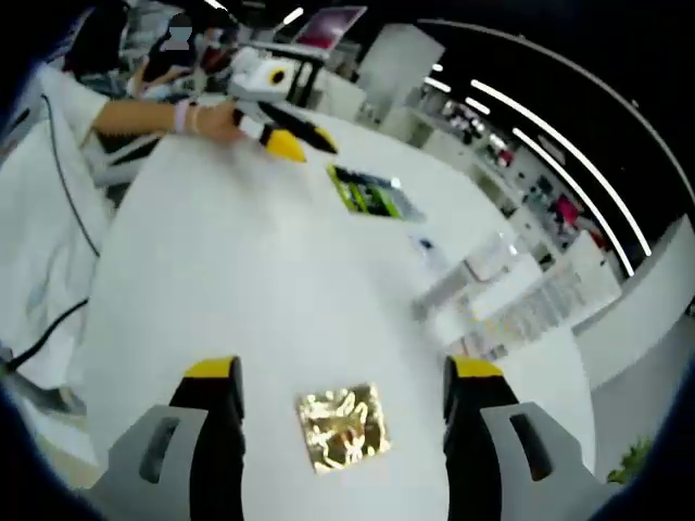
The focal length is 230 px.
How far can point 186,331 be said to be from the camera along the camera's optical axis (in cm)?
12.9

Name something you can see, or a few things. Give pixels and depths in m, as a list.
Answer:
- small crinkly gold foil sachet [343,426]: 0.133 m

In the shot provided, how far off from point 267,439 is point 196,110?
42.2cm

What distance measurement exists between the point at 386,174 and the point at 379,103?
143.50 inches

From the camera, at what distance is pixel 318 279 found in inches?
8.31

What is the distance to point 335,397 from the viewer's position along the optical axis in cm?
14.7

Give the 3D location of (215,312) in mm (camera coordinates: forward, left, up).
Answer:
(149, 96, -39)

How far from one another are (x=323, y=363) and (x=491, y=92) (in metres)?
5.020

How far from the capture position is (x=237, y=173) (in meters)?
0.257

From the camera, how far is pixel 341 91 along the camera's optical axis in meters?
1.610

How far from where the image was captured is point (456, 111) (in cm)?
342.7

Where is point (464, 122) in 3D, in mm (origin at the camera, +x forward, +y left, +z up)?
(3437, -2294, 2648)

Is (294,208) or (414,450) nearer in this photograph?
(414,450)

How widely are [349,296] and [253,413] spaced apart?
0.435ft

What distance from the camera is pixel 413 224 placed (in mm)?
360

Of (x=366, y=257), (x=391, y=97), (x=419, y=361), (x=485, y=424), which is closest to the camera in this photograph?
(x=485, y=424)

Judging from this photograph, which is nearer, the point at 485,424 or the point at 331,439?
the point at 485,424

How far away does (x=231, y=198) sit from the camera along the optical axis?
226mm
